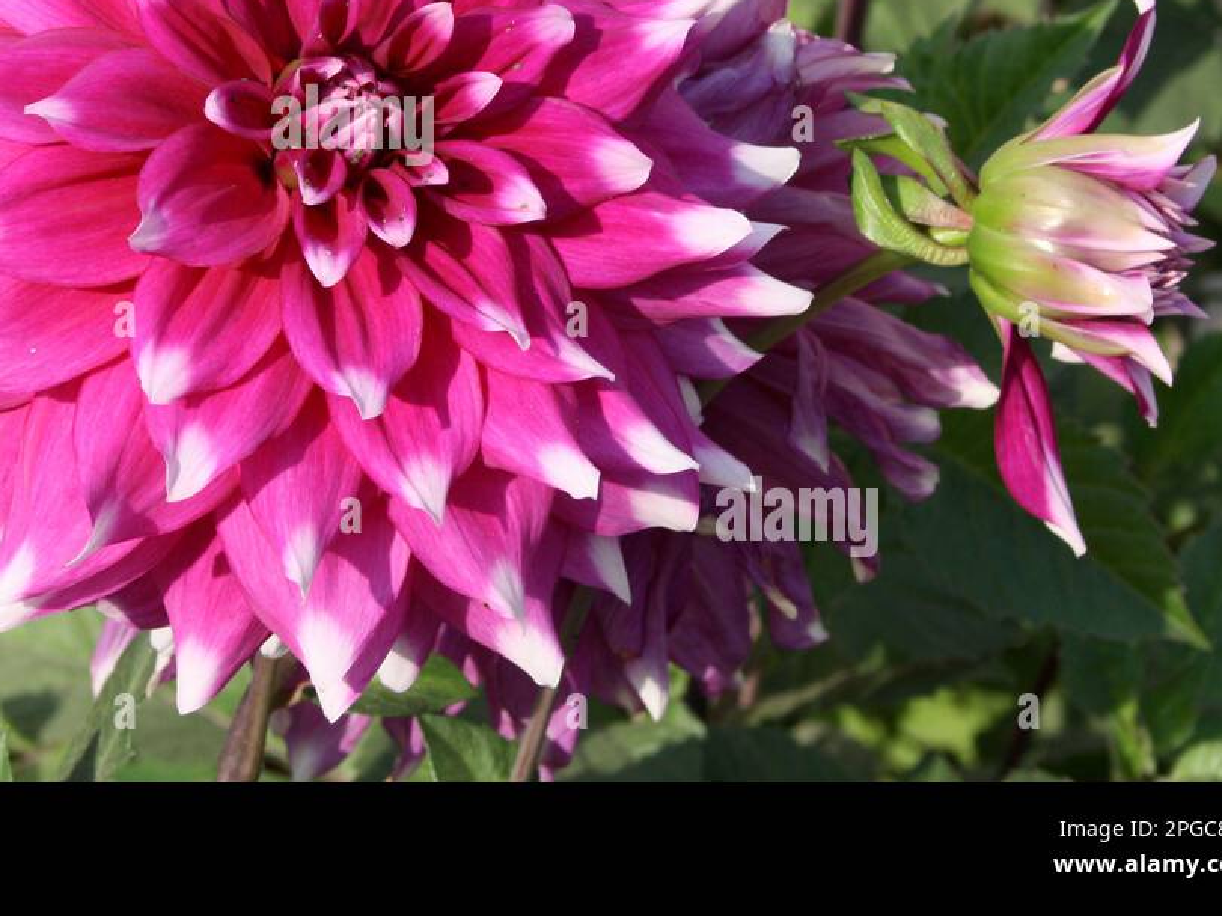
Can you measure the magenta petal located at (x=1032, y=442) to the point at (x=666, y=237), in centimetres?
7.9 cm.
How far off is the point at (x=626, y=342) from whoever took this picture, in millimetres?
511 mm.
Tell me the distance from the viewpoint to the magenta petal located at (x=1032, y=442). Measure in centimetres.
51.8 cm.
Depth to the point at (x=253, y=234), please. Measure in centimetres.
50.7 cm.
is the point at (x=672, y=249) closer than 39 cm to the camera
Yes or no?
No.
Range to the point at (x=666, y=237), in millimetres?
497 mm.
